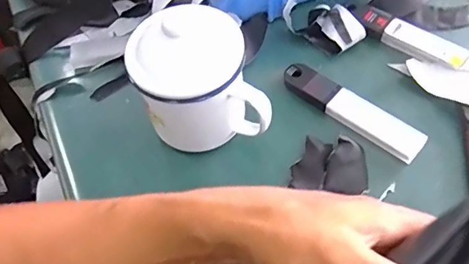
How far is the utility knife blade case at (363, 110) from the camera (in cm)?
40.2
